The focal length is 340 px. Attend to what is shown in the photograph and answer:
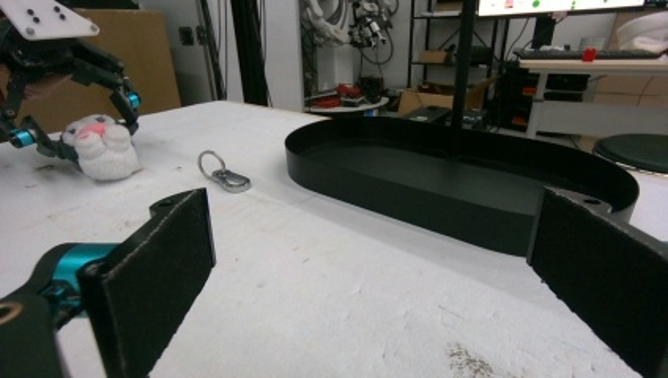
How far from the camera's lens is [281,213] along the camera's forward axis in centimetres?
27.3

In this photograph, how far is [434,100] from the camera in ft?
8.397

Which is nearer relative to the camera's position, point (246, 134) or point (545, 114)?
point (246, 134)

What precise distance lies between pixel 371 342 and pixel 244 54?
57.64 inches

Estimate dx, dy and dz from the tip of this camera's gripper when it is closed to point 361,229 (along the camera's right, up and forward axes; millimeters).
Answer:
(11, -23, 135)

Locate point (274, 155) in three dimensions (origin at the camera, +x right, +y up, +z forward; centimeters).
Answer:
(-6.8, 3.8, 39.7)

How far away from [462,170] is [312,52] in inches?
120.60

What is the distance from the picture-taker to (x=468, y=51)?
31.4 cm

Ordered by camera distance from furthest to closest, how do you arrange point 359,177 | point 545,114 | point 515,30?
point 515,30 → point 545,114 → point 359,177

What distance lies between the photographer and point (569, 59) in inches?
49.04

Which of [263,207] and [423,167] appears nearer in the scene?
[263,207]

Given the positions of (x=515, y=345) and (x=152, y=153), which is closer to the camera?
(x=515, y=345)

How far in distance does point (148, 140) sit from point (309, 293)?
0.387m

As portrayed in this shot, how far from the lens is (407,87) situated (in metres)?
3.431

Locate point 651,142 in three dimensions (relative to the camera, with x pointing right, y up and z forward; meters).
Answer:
(0.886, 0.128, 0.949)

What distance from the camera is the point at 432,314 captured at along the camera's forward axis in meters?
0.173

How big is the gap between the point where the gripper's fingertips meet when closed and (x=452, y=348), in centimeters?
9.1

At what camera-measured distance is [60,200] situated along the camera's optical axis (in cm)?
30.7

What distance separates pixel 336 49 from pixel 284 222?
2996 millimetres

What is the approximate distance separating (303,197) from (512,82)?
111.92 inches

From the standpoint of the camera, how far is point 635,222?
0.242 metres

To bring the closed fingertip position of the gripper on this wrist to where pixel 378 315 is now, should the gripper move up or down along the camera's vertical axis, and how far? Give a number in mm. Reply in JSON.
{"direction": "down", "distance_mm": 58}

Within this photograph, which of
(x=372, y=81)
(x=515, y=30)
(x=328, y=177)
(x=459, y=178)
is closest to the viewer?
(x=328, y=177)

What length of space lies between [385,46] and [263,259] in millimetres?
3586

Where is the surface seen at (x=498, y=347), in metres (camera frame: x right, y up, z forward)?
(0.075, -0.072, 0.154)

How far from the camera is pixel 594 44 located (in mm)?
1361

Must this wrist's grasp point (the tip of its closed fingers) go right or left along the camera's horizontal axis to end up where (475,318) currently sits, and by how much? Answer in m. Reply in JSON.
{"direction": "right", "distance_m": 0.061}
